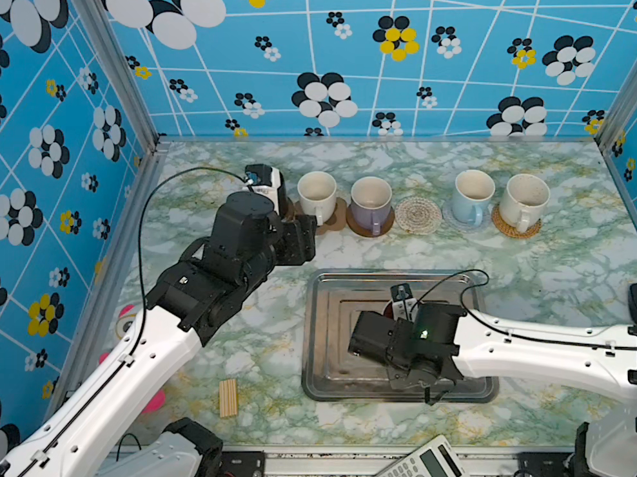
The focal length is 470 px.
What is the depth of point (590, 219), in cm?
107.1
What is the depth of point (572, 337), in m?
0.48
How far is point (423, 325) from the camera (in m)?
0.56
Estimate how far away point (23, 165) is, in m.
0.80
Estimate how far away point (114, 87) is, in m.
1.10
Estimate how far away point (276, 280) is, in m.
0.98
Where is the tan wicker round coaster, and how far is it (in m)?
(498, 221), 1.063 m
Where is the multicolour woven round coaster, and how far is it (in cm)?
(416, 215), 107.3 cm
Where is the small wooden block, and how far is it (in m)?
(227, 389), 0.827 m
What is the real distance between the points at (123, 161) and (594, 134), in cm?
120.9
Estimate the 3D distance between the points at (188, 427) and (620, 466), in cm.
57.5
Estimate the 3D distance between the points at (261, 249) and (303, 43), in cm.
62.5
